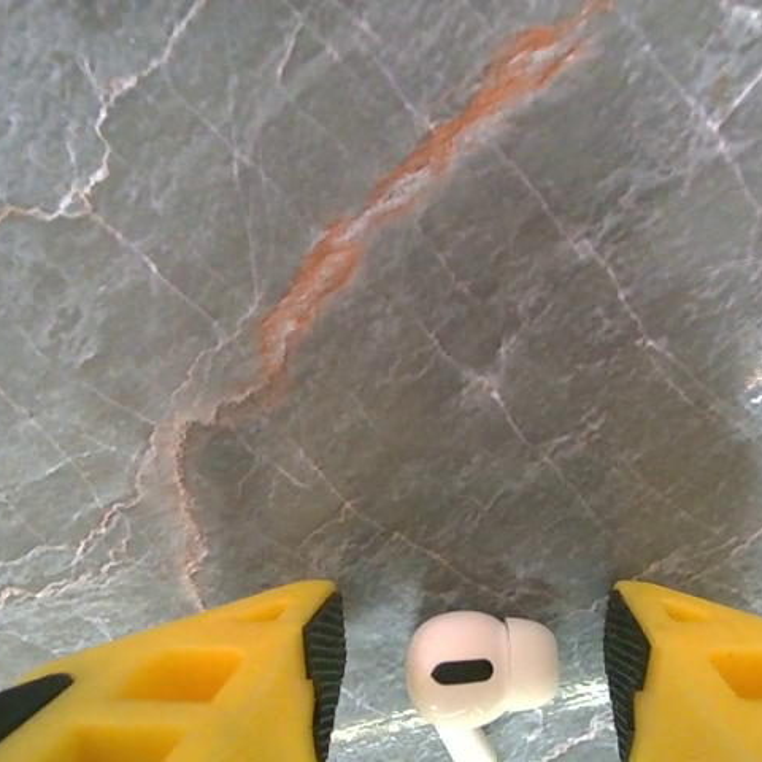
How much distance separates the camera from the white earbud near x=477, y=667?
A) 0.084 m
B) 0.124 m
A)
